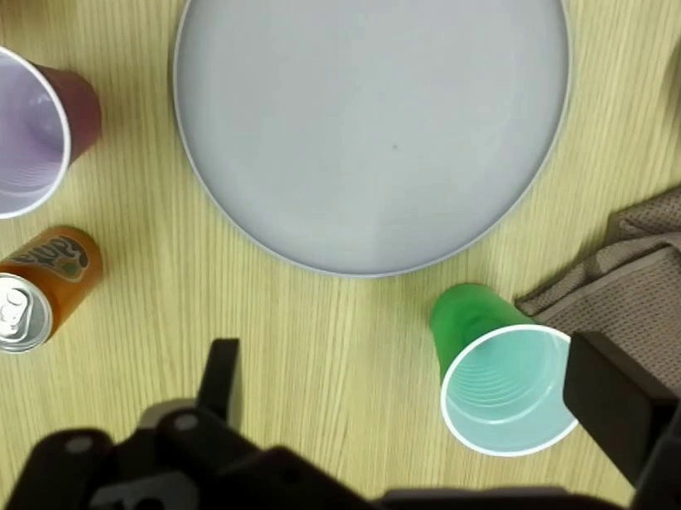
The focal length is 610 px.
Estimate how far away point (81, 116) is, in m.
0.368
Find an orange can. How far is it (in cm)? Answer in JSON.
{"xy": [62, 273], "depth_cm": 40.0}
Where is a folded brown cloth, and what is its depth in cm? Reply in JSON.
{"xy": [658, 297], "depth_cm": 44.7}
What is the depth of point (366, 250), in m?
0.458
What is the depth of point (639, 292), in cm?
44.9
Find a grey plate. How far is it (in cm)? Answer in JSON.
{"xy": [371, 140], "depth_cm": 43.0}
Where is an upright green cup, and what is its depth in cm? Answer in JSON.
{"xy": [460, 331], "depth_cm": 39.6}
